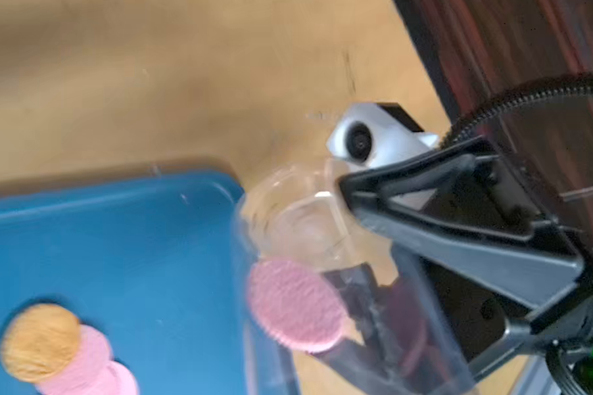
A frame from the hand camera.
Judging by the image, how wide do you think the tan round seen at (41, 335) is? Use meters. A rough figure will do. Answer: 0.04 m.
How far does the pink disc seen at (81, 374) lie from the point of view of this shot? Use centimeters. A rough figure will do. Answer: 27 cm.
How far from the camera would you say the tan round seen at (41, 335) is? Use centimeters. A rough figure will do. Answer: 27 cm.
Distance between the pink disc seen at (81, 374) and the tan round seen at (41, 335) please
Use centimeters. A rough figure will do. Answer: 3 cm.
